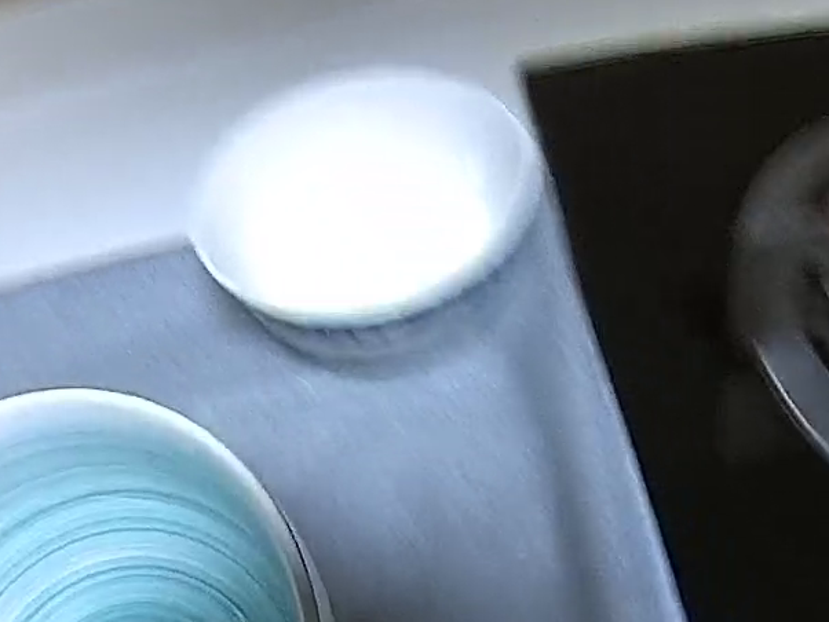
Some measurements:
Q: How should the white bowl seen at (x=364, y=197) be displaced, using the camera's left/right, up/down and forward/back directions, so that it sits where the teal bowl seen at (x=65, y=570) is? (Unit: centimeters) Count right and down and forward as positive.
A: (-6.4, 11.5, -18.4)
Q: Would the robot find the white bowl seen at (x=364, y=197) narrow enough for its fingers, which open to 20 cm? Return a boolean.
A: True
